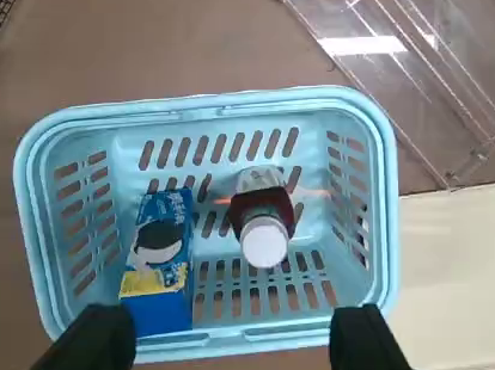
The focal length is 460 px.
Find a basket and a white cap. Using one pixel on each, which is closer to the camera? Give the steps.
Basket: pixel (87, 162), depth: about 48.5 cm
White cap: pixel (263, 236), depth: about 37.6 cm
Compare the depths: 37.6 < 48.5
Answer: white cap
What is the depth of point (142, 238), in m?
0.47
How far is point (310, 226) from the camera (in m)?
0.58
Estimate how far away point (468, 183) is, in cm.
58.4
